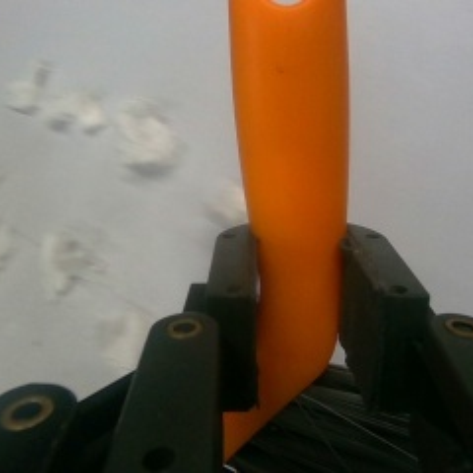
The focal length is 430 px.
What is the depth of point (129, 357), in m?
0.219
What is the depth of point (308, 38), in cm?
8.2
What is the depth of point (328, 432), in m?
0.175
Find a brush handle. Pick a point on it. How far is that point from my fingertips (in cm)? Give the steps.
Where the fingertips would meet: at (292, 269), depth ≈ 11.2 cm
Brush handle: at (286, 38), depth ≈ 8.1 cm
Forward = object depth - fingertip depth = 8.1 - 11.2 = -3.1 cm
Right of the fingertips ≈ -0.4 cm
Down from the fingertips ≈ -4.6 cm
Straight-line distance = √(forward² + right² + down²) = √((-3.1)² + (-0.4)² + (-4.6)²) = 5.6 cm
